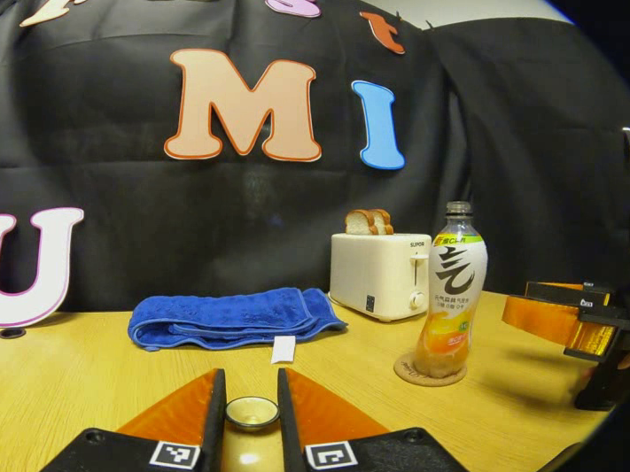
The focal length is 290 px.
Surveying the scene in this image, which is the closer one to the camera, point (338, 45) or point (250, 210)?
point (250, 210)

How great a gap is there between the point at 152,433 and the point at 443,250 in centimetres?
32.5

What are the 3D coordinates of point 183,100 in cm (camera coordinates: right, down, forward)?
(-28.8, -36.8, 54.2)

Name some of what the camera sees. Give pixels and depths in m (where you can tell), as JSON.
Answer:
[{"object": "cream teacup lid", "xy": [252, 455]}, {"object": "folded blue towel", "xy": [232, 319], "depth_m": 0.465}, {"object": "bottle", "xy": [451, 303], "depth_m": 0.299}]

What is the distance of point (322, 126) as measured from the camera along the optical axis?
29.77 inches

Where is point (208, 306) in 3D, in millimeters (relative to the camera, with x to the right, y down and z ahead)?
(-202, 157, 504)

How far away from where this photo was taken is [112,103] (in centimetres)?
49.0

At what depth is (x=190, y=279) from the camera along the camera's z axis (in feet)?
2.153

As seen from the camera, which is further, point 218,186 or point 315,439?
point 218,186

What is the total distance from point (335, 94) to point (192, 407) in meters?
0.899

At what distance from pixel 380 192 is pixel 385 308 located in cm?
47.3

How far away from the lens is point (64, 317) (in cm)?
40.4

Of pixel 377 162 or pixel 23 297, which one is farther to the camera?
pixel 377 162

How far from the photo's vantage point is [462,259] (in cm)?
29.4

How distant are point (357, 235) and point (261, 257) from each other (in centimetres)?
25.7

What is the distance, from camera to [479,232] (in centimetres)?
107.5

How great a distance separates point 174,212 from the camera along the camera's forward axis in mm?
613

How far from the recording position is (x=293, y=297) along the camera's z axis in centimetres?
59.9
